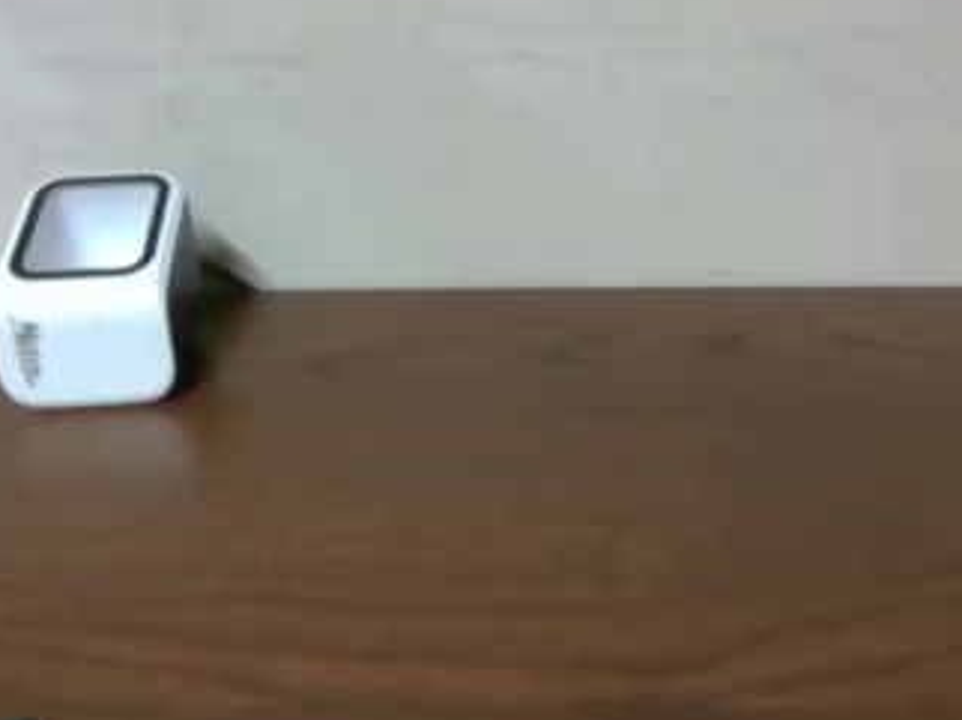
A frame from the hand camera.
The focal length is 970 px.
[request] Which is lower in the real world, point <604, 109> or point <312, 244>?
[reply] Point <312, 244>.
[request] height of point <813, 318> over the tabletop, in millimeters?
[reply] 0 mm.
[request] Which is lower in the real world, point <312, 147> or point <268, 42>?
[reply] Point <312, 147>.
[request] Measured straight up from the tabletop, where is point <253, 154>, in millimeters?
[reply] 91 mm.
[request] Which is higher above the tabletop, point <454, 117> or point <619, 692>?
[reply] Point <454, 117>.
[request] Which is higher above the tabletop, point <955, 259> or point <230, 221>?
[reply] Point <230, 221>.
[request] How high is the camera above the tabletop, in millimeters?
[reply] 247 mm.
